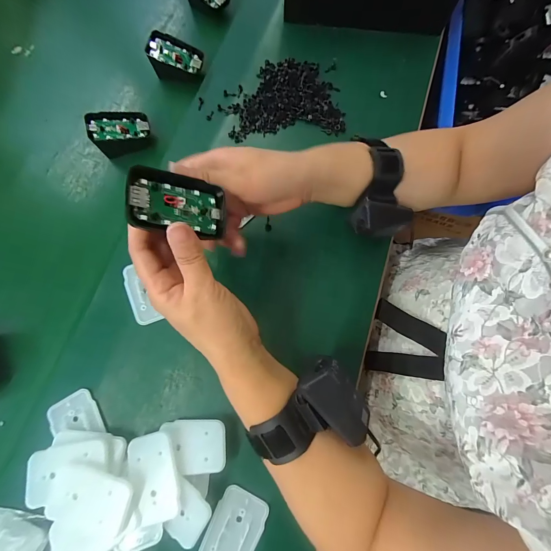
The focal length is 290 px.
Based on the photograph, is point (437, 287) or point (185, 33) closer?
point (437, 287)

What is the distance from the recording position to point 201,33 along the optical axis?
1.455 ft

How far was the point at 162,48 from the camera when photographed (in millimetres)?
380

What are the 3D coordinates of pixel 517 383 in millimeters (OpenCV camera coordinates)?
(147, 65, 177)

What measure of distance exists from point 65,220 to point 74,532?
0.634 m

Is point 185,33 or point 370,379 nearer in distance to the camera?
point 370,379

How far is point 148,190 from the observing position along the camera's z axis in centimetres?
19.8

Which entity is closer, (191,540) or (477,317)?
(477,317)

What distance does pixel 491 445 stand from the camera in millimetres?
166

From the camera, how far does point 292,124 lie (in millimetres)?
381

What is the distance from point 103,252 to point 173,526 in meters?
0.637

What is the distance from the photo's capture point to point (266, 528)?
0.262m

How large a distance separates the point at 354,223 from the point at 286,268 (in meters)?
0.094

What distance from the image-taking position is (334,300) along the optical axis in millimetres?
329

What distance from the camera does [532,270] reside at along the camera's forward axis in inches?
7.78

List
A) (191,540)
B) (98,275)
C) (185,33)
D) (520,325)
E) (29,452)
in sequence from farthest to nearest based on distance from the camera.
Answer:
(98,275)
(185,33)
(29,452)
(191,540)
(520,325)

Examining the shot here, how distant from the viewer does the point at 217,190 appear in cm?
22.6

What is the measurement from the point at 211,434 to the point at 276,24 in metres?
0.538

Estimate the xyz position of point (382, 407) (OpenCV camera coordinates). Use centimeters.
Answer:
(13.1, 16.2, 35.8)

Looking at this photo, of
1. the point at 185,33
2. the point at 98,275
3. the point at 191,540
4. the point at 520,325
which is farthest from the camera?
the point at 98,275

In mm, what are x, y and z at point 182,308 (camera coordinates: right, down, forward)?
(-65, 23, 205)

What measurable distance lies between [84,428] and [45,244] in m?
0.553

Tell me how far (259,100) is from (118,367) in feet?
1.181
